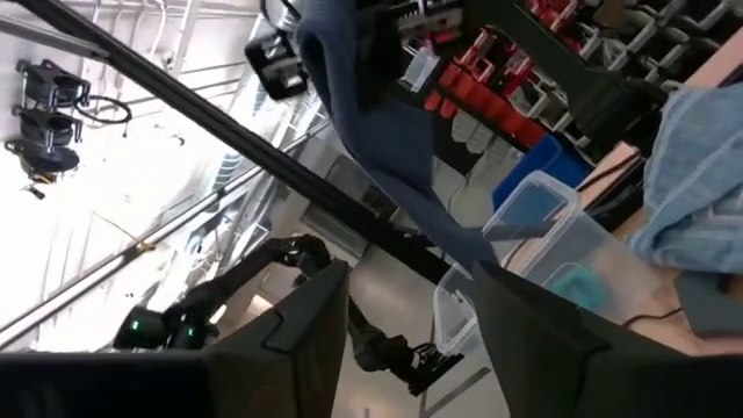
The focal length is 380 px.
Would you say the cloth seen at <690, 237> is left or right of the gripper? Tell me briefly. Answer: Compared with the jaws, the cloth seen at <690, 237> is off to the right.
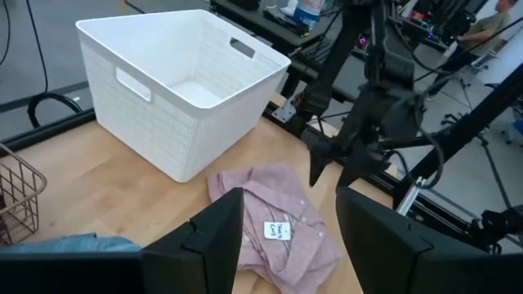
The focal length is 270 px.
Would you say the cloth seen at <295, 262> is left or right of the gripper? Tell me briefly. Answer: Compared with the jaws, the cloth seen at <295, 262> is off to the right.
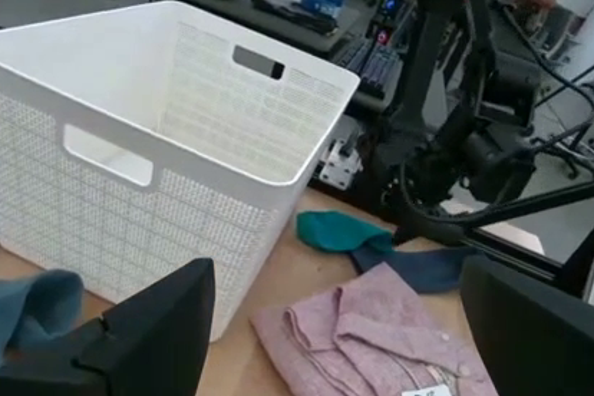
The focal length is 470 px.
Would you say the cloth seen at <22, 313> is left or right of the gripper? Tell me briefly. Answer: Compared with the jaws, the cloth seen at <22, 313> is off to the left.
